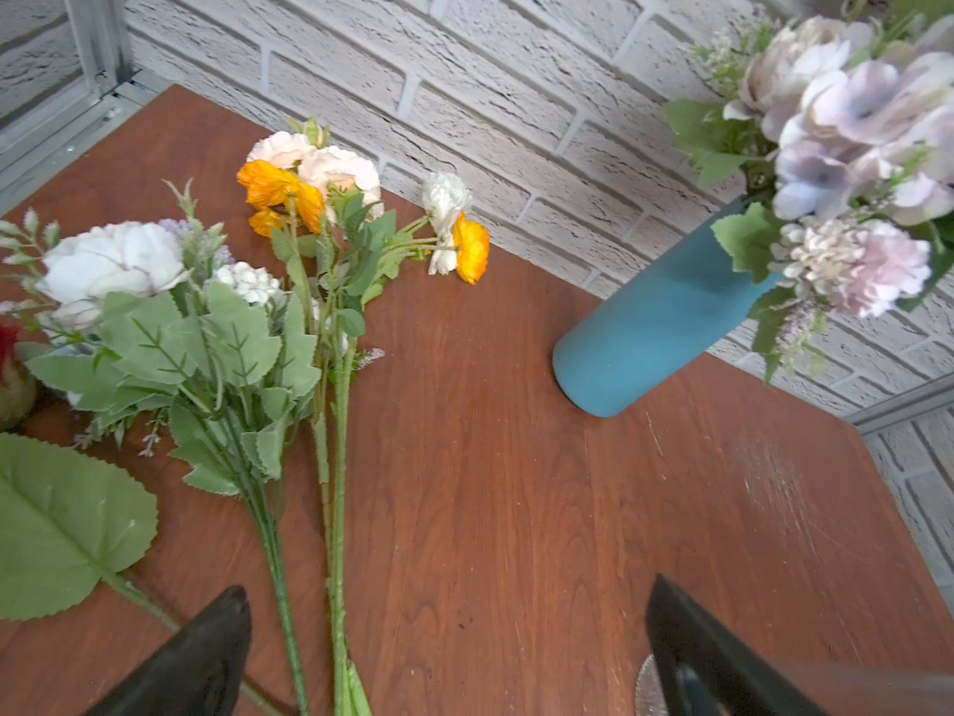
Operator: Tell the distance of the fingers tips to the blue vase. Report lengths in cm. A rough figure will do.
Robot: 32 cm
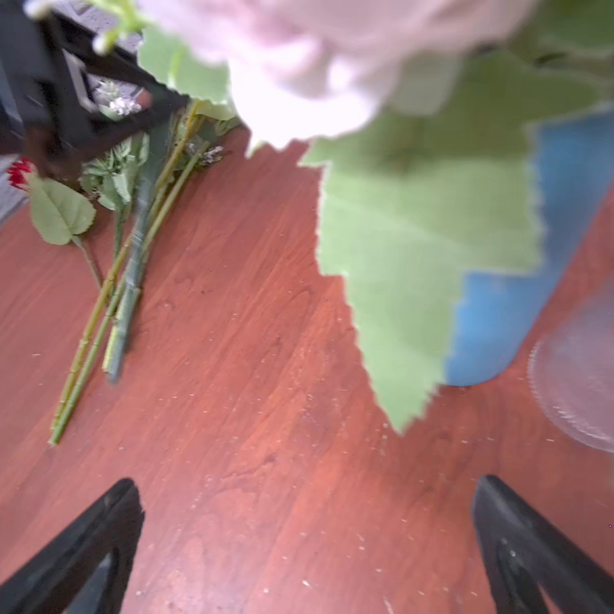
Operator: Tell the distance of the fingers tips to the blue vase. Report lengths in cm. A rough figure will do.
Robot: 14 cm
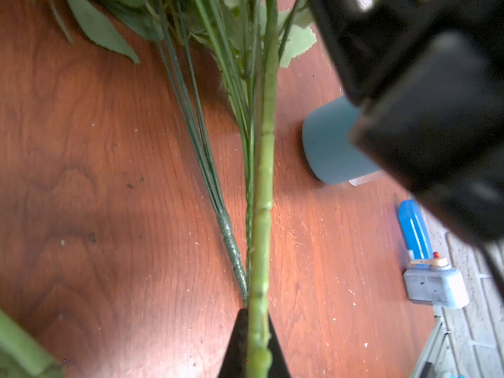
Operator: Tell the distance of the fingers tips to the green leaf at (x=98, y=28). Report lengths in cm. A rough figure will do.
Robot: 18 cm
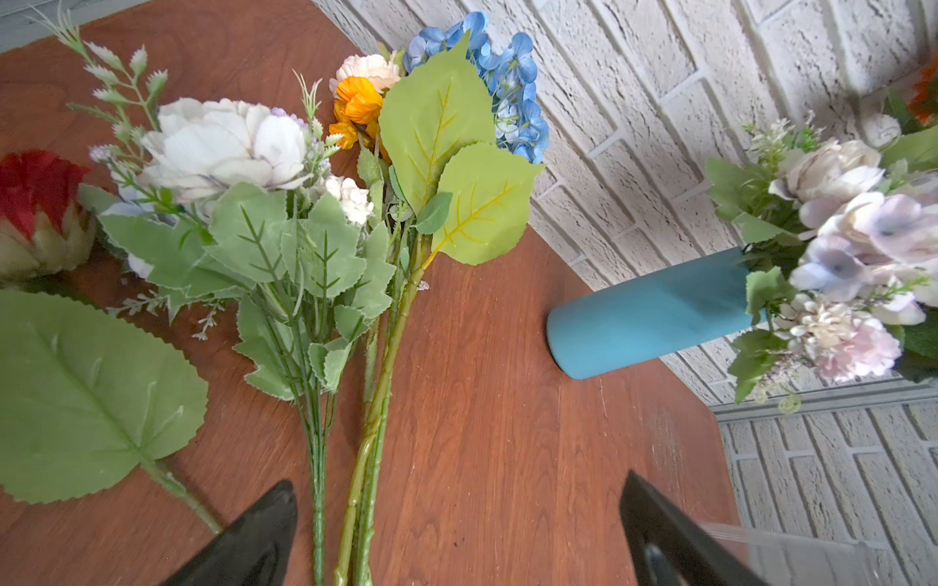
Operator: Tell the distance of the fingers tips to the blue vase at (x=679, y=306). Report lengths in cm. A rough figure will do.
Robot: 33 cm
